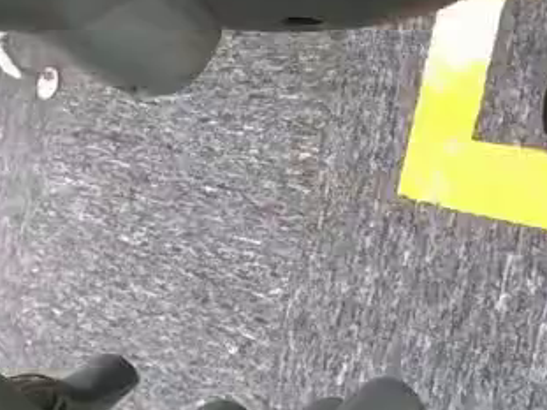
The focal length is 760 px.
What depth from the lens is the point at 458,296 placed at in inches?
24.36

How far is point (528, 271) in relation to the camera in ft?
1.913

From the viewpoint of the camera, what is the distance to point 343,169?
710mm

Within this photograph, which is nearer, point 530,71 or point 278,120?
point 530,71

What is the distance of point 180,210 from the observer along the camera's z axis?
0.863 metres

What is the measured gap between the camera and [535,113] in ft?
1.944

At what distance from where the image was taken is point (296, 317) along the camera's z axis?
0.731 metres

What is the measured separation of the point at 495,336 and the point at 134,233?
47.2cm

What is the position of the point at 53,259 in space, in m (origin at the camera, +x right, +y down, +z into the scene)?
(-0.305, 0.075, 1.034)

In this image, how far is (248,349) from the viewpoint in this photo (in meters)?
0.766

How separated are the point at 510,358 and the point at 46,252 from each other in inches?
26.69

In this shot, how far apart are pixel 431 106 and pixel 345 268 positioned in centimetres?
16.2

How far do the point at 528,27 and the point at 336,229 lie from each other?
0.237 metres

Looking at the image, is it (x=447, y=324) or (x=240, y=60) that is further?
(x=240, y=60)

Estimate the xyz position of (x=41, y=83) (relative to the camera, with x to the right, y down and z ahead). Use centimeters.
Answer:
(-34.5, -18.0, 110.5)

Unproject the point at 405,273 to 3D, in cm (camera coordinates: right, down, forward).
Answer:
(11.0, 5.8, 65.4)

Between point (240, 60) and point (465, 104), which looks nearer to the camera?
point (465, 104)

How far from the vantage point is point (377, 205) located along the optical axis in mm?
682

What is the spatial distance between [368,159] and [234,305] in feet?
0.696

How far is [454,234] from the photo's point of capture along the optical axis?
0.628 meters

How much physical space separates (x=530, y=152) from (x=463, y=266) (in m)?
0.103
